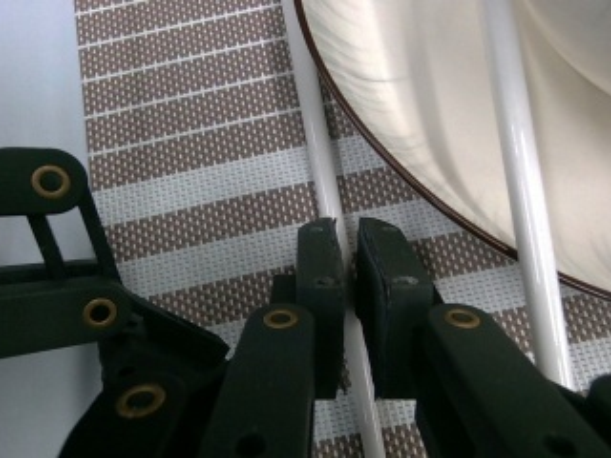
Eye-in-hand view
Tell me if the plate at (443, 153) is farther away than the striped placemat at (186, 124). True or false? false
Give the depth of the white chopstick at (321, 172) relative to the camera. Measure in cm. Looking through the camera, the white chopstick at (321, 172) is about 11.7 centimetres away.
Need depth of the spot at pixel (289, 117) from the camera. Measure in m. Looking through the camera, the spot at pixel (289, 117) is about 0.124 metres away.
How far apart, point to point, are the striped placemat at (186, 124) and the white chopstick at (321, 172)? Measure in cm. The segment joining the striped placemat at (186, 124) and the white chopstick at (321, 172) has a length of 4.4 centimetres.
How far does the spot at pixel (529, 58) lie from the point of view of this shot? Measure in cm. Seen from the camera, the spot at pixel (529, 58) lies at a depth of 11.3 centimetres.
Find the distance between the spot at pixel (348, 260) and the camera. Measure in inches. The distance from the camera to the spot at pixel (348, 260) is 3.9 inches.
